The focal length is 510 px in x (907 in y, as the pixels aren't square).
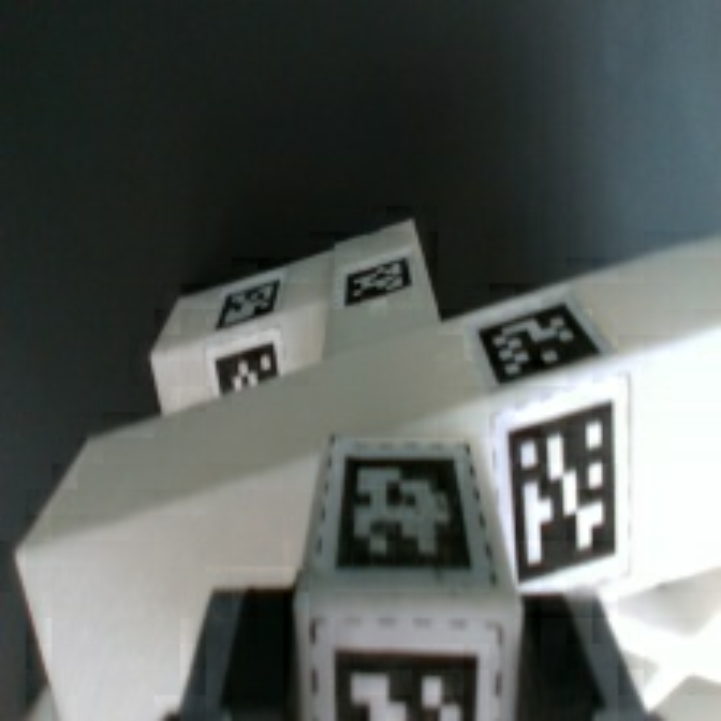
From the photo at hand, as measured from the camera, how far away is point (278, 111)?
7.25 inches

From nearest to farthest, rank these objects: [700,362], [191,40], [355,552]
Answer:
1. [355,552]
2. [700,362]
3. [191,40]

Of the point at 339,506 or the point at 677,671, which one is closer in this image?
the point at 339,506

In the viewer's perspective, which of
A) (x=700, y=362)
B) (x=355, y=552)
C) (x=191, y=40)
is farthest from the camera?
(x=191, y=40)

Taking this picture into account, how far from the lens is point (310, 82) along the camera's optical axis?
0.182 meters

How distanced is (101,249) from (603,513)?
17.9 cm

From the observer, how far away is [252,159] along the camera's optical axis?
18.8 cm

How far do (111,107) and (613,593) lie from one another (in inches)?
7.10

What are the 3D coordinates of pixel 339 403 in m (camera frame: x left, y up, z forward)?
(0.006, -0.006, 0.110)

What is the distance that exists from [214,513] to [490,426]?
0.181ft

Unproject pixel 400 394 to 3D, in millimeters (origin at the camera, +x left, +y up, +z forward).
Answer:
(-7, -5, 107)

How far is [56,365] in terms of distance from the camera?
7.99 inches

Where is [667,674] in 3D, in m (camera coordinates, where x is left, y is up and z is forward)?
(-0.070, -0.041, 0.117)

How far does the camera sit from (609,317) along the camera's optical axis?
0.353 ft

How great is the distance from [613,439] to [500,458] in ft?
0.072

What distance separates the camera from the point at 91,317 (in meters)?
0.199

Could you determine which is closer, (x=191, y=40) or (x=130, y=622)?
(x=130, y=622)

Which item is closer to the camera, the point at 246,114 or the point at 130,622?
the point at 130,622

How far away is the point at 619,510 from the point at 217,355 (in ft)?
0.397

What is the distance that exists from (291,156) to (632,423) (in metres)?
0.128

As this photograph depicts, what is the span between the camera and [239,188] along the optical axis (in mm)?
190

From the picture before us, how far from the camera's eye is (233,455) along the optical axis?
0.349 ft

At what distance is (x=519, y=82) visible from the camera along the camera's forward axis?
18.3cm
